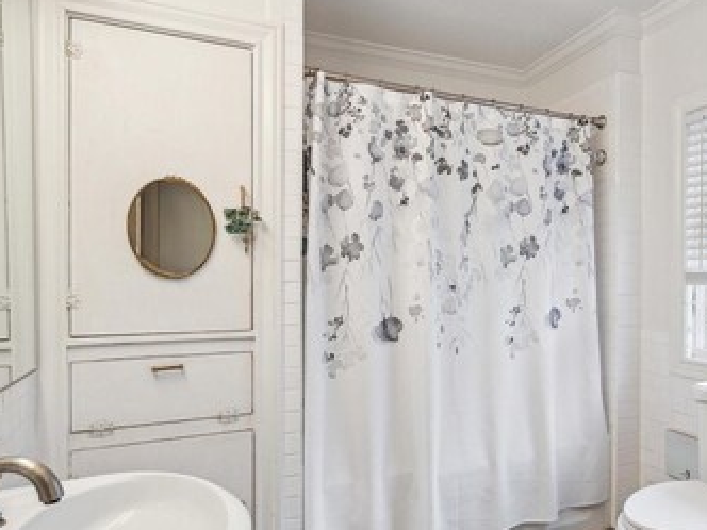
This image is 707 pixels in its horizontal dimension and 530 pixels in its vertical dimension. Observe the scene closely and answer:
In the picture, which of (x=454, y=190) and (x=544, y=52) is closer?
(x=454, y=190)

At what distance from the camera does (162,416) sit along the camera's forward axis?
73.0 inches

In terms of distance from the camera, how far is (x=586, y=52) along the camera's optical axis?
8.30 feet

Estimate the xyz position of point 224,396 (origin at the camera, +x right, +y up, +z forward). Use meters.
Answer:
(-0.39, -0.43, 1.89)

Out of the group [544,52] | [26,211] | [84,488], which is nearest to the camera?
[84,488]

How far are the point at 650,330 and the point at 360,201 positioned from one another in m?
1.41

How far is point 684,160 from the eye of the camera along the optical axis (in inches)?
82.1

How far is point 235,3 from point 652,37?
1744 mm

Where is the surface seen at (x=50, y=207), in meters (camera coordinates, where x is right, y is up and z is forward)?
(-0.83, 0.16, 1.77)

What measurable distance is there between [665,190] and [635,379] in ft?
2.87

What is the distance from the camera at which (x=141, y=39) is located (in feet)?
6.08

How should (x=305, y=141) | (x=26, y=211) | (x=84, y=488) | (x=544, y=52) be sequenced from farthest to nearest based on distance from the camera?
(x=544, y=52) → (x=305, y=141) → (x=26, y=211) → (x=84, y=488)

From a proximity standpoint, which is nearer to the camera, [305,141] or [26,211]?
[26,211]

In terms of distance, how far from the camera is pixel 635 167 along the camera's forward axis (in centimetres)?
232

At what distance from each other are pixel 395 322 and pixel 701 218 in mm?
1330

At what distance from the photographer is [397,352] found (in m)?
2.12

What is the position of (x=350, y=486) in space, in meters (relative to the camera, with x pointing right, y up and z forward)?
(0.01, -0.82, 2.07)

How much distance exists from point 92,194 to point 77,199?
0.04 meters

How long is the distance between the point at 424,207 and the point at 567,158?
77 centimetres

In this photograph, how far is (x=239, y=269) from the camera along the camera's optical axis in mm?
1903

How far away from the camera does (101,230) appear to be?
5.95ft

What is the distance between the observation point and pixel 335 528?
2033 mm

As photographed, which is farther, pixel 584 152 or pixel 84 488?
pixel 584 152
